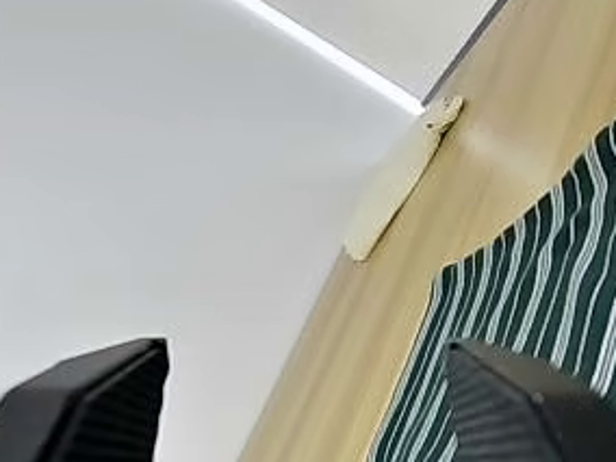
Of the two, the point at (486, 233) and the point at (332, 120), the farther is the point at (332, 120).
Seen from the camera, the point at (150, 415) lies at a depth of 9.0 cm.
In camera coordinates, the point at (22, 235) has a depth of 73.8 cm.
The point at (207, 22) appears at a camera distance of 94.4 cm.
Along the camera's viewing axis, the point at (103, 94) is 84.2 cm out.
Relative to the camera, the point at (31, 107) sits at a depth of 80.1 cm.
